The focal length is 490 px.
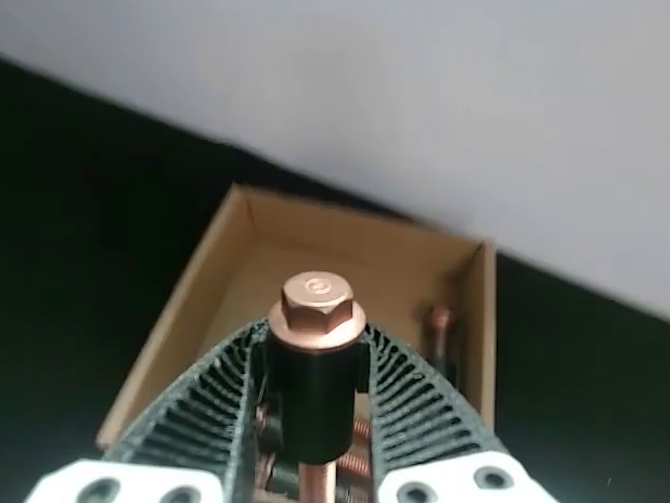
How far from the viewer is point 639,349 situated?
0.30 m

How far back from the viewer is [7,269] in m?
0.33

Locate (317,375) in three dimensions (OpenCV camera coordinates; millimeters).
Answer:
(-4, 29, 116)

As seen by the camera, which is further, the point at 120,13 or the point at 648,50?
the point at 120,13

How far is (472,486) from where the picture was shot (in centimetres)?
7.6

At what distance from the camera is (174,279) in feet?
1.08

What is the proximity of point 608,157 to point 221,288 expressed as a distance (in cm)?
23.5

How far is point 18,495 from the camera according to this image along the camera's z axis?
23.8cm

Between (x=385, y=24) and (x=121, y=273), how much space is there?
228mm

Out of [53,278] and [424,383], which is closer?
[424,383]

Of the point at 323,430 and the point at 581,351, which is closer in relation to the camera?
the point at 323,430

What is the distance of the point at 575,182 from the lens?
285mm

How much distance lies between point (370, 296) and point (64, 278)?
20.1 centimetres

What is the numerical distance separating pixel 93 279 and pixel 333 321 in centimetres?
26.3

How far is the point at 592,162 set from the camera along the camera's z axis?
0.27 metres

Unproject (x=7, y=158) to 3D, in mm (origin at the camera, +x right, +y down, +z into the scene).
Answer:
(-272, -77, 408)

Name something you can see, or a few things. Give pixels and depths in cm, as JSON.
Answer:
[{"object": "open brown cardboard box", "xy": [261, 254], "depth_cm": 34.1}, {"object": "black sleeve", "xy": [309, 399], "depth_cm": 11.9}]

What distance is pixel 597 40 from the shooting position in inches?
9.17
